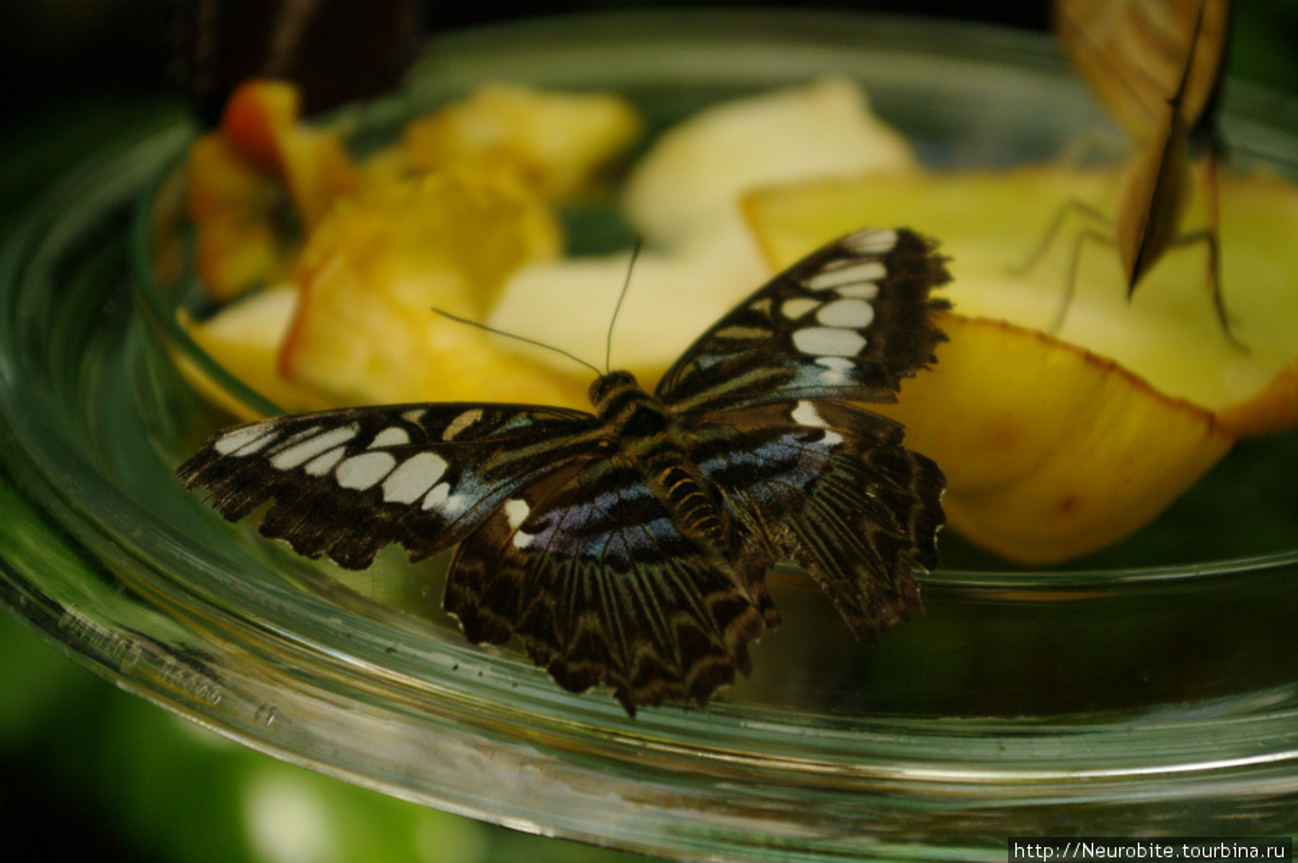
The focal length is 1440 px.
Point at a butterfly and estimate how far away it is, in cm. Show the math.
Location: (645, 484)
Edges: (230, 518), (928, 461)
Apparent size = √((928 − 230)² + (518 − 461)²) = 700 px
True size ≈ 8.2 cm
Distance = focal length × true size / apparent size = 1440 × 8.2 / 700 = 16.9 cm
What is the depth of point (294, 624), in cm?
16.9
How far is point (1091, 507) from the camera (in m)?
0.187
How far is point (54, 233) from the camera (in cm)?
24.5
